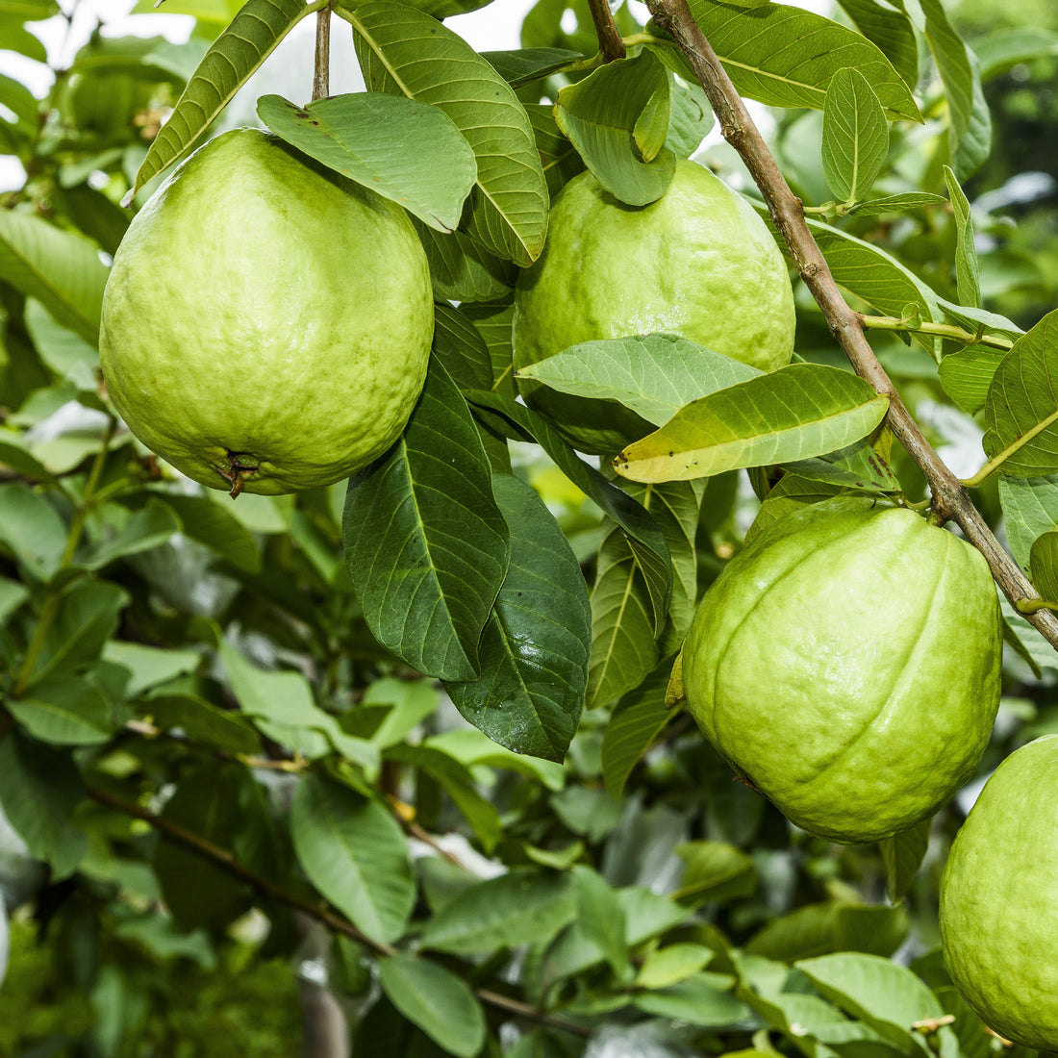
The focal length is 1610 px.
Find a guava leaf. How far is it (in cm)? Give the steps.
Pixel: (429, 539)
Edge pixels: (425, 672), (435, 358)
Apparent span = √((435 − 425)² + (672 − 358)²) = 314 px
Physical span ≈ 9.5 cm
Depth = focal length × physical span / apparent span = 1610 × 9.5 / 314 = 48.7 cm
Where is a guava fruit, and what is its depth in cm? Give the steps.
Pixel: (264, 319)
Edge pixels: (249, 129), (281, 491)
Apparent span = √((281 − 249)² + (491 − 129)²) = 363 px
Physical span ≈ 9.9 cm
Depth = focal length × physical span / apparent span = 1610 × 9.9 / 363 = 43.9 cm
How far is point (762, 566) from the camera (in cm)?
45.9
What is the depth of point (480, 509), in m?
0.479
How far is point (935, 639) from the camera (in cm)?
44.2
